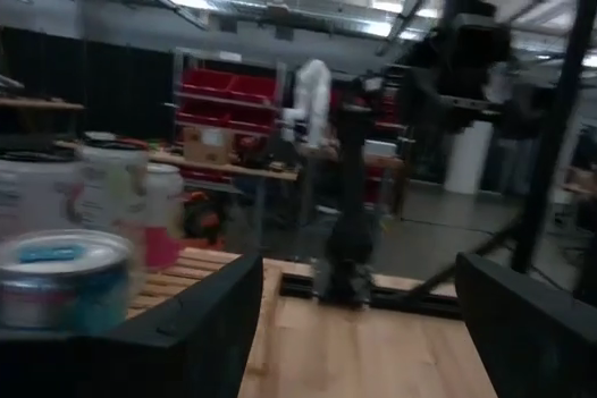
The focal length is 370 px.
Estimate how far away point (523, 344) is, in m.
0.076
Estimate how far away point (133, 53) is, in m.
4.128
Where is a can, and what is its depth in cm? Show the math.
Pixel: (165, 183)
Endpoints: (164, 164), (164, 267)
Size in pixels = 267 − 164 = 103 px
Actual size ≈ 12.2 cm
Distance from the camera = focal length × actual size ÷ size in pixels = 370 × 12.2 ÷ 103 = 43.8 cm
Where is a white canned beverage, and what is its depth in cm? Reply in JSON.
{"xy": [26, 179], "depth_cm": 22.9}
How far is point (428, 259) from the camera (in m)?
3.665
